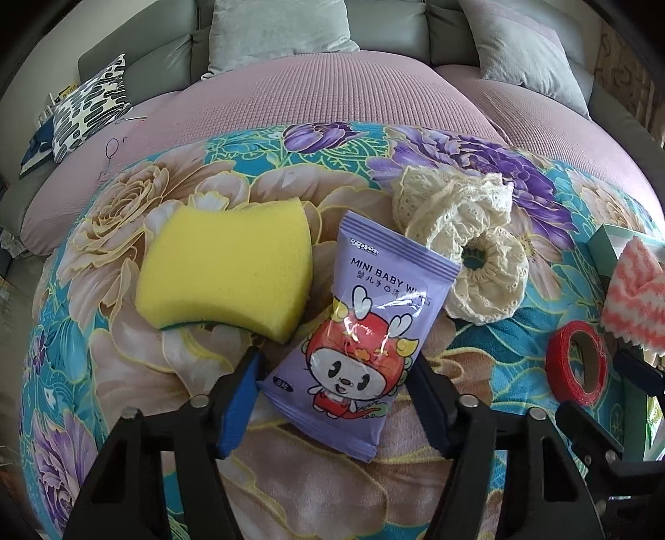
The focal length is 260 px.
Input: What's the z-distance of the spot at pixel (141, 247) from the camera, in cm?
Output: 16.2 cm
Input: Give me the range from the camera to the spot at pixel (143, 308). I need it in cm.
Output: 10.9 cm
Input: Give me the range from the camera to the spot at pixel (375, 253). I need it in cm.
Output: 10.9 cm
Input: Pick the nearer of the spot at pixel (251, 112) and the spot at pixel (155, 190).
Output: The spot at pixel (155, 190)
